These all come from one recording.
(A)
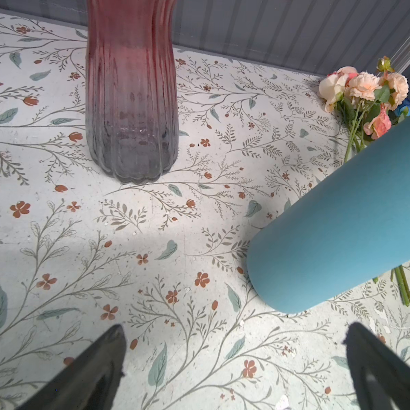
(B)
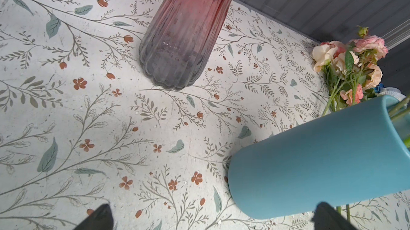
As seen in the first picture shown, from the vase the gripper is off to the right.
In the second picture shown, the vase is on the right.
